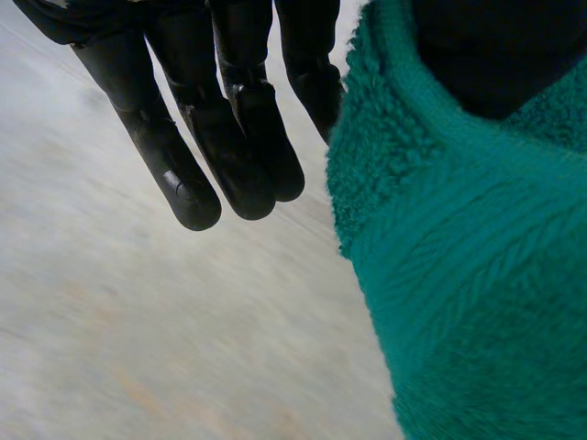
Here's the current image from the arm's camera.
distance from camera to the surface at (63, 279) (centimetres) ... 57.3
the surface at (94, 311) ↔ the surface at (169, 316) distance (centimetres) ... 12.0
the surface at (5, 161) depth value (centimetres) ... 66.3
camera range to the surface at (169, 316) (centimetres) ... 53.9
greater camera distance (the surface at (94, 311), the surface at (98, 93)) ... surface at (98, 93)
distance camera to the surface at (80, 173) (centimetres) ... 64.1
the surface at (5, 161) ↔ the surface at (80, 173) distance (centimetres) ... 15.7
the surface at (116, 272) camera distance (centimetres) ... 57.0
